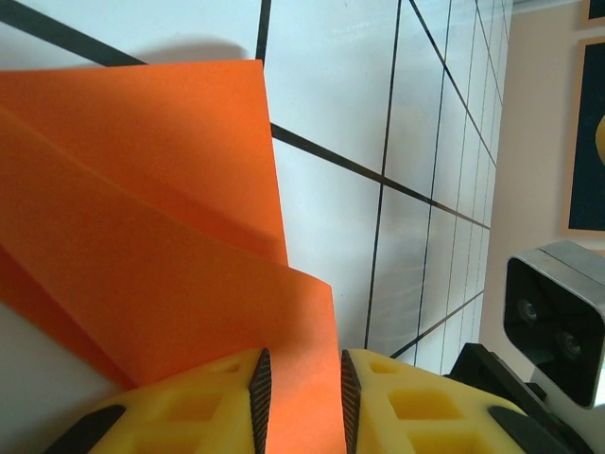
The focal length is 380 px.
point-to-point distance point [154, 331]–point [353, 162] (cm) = 11
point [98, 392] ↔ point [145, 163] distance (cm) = 5
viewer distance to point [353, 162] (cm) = 16
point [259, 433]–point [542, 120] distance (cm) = 73
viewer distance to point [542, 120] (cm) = 63
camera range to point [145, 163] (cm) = 7
